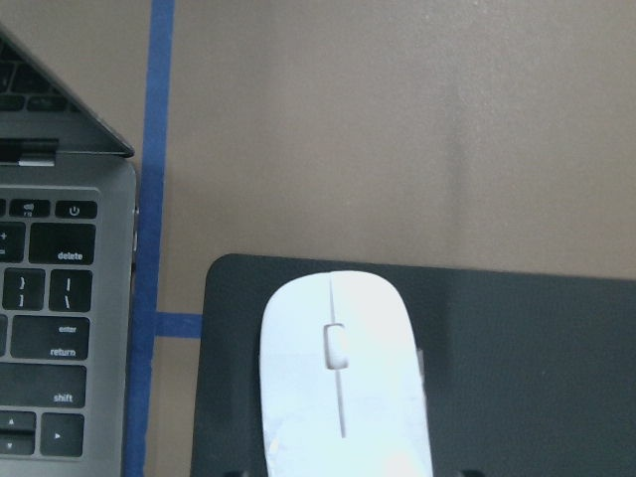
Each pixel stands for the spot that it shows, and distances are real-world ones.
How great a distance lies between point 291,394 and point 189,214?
0.280ft

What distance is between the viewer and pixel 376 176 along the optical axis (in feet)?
0.64

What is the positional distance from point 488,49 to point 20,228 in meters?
0.21

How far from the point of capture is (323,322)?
180 mm

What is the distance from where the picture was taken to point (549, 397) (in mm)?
186

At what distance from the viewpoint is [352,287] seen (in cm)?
18.3

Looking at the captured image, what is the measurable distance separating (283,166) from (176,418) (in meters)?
0.12

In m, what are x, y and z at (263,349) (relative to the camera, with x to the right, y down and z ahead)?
(-0.021, 0.043, 0.181)

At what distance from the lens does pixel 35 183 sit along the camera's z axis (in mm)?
189

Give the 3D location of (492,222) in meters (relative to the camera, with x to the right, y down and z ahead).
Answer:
(0.073, -0.008, 0.193)

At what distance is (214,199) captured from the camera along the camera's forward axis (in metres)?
0.20

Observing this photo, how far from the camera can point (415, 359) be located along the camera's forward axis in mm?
180

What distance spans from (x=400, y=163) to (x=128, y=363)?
14.0cm

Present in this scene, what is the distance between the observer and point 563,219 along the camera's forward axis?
7.55 inches

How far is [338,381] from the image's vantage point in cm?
17.6

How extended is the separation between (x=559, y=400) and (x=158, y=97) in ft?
0.69

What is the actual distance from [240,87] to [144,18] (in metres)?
0.05

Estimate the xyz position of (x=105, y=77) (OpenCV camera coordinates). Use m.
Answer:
(-0.092, -0.071, 0.200)

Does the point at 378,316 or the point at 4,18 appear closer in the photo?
the point at 378,316
